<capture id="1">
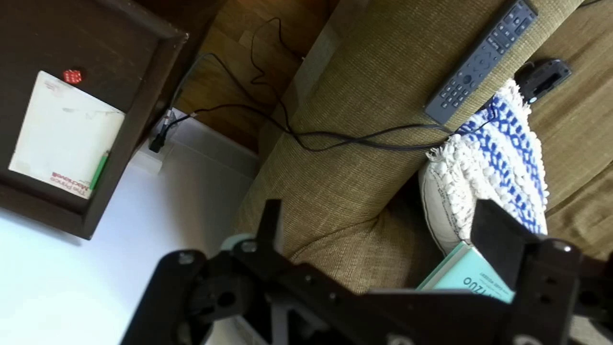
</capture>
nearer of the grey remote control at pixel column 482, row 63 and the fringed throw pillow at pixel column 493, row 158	the grey remote control
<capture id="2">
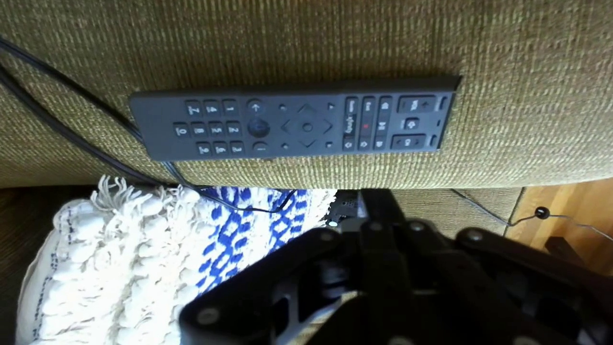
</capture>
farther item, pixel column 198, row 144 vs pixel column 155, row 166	pixel column 155, row 166
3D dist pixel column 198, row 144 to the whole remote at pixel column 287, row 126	5cm
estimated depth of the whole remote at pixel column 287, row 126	20cm
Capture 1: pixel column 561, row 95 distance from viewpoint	78cm
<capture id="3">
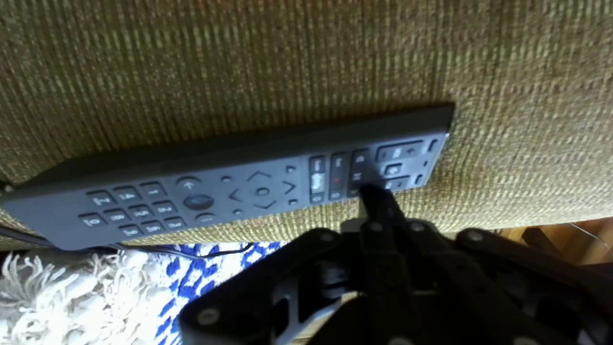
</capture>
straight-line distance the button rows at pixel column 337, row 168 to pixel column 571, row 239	150cm
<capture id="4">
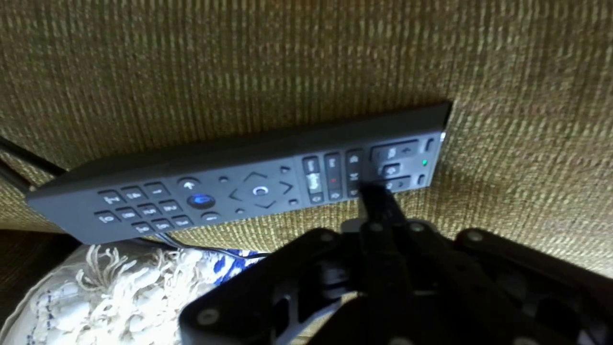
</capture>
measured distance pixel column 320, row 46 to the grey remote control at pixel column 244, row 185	6cm
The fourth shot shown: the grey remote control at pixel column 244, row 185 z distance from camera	15cm
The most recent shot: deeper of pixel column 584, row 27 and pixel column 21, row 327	pixel column 21, row 327
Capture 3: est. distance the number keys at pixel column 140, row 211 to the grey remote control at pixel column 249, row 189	4cm
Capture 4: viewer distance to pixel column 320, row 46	14cm
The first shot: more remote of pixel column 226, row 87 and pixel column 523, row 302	pixel column 226, row 87
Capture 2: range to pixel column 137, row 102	18cm
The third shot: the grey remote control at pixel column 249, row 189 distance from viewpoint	15cm
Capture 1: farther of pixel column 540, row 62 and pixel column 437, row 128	pixel column 540, row 62
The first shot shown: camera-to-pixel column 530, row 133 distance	78cm
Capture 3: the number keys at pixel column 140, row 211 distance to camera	14cm
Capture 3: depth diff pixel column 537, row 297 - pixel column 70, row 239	-4cm
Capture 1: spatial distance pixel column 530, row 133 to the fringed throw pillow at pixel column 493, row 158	22cm
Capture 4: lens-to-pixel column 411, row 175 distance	16cm
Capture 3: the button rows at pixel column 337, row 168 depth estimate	15cm
